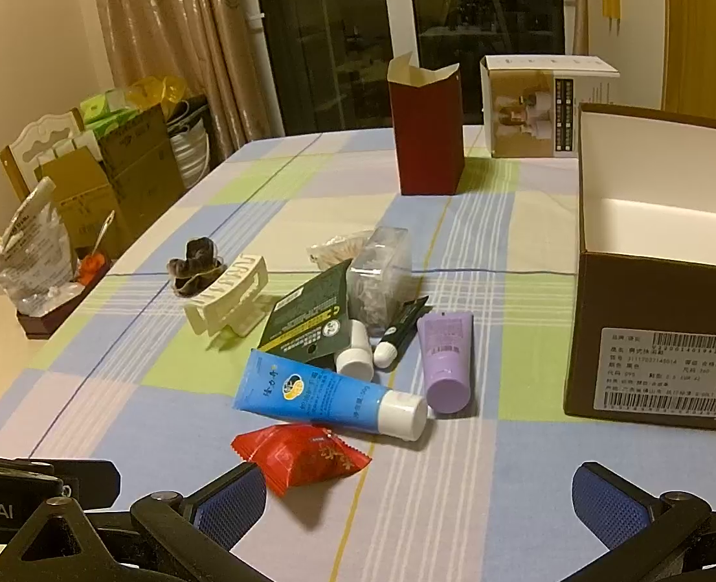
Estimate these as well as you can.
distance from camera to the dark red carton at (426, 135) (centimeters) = 53.8
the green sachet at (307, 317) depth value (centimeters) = 37.6
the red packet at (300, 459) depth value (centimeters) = 24.9
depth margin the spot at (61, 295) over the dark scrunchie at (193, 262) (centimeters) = 57.1
